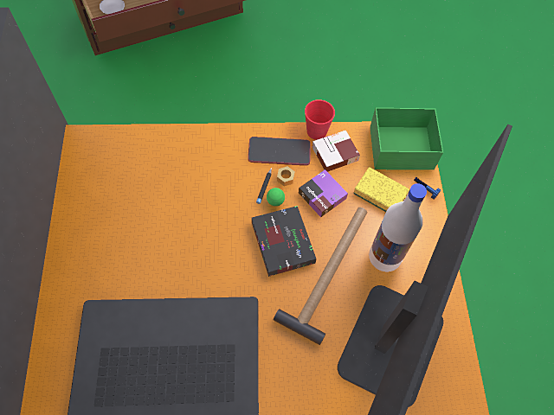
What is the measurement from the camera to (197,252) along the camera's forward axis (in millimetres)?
1250

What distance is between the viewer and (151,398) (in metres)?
1.094

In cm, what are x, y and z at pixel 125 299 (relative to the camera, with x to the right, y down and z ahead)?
(-31.4, 19.1, 118.6)

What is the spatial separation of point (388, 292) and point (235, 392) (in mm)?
382

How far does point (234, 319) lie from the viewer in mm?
1170

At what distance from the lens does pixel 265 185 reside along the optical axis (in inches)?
52.05

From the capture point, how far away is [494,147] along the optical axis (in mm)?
904

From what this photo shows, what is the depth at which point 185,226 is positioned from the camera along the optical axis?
1280 millimetres

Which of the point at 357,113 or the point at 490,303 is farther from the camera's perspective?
the point at 357,113

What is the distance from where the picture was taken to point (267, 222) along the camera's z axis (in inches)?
49.56

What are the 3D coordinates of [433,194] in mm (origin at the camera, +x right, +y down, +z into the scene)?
(370, -30, 1310)

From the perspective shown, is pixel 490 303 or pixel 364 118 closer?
pixel 490 303

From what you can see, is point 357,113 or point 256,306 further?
point 357,113

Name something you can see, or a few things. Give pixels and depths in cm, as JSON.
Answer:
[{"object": "bottle", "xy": [398, 231], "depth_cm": 107.0}, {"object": "ball", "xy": [275, 196], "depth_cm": 127.5}, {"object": "box", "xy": [336, 150], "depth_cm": 135.3}, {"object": "nut", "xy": [287, 172], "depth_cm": 134.2}]

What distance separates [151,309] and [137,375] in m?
0.135

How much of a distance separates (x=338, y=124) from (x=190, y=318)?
60.7 centimetres

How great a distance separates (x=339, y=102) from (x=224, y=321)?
1534 millimetres

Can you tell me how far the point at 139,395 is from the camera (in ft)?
3.599
